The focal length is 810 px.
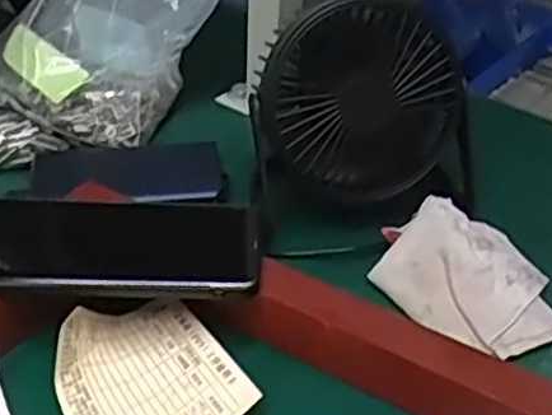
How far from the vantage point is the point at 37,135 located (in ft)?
1.915

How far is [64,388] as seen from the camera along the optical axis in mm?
412

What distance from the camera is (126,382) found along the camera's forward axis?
429mm

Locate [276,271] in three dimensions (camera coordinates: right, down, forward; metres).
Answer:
(0.000, 0.036, 0.449)

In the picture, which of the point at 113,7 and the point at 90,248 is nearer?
the point at 113,7

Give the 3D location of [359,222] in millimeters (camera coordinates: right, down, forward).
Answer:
(57, 10, 549)

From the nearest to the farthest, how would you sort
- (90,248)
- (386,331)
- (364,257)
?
(386,331), (364,257), (90,248)

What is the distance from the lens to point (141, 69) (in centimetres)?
62.8

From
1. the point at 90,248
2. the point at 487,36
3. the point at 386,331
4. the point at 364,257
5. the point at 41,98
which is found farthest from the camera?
the point at 487,36

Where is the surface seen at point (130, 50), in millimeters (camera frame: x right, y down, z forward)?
(-112, -121, 632)

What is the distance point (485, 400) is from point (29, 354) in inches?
9.01

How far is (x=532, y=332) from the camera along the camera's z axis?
45.3cm

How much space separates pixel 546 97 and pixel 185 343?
1233 millimetres

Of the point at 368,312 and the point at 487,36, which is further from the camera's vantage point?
the point at 487,36

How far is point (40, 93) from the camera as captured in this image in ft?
1.926

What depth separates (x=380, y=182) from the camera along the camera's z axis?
52.3cm

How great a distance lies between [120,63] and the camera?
24.74 inches

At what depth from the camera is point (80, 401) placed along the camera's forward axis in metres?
0.411

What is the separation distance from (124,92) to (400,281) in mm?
261

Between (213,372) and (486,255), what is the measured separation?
0.184 metres

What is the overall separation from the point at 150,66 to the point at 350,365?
1.021 feet

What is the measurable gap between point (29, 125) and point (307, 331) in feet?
0.903

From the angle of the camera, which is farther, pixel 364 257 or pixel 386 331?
pixel 364 257
